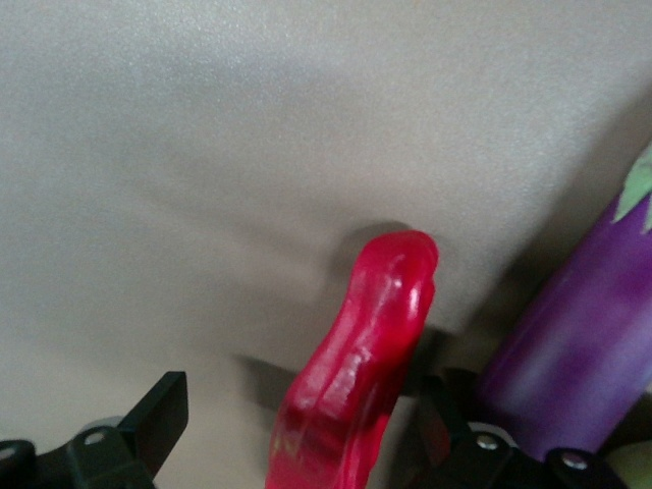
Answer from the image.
| gripper-frame offset to the chili pepper seen at [357, 378] | 1.9 cm right, 2.6 cm up, 4.1 cm back. |
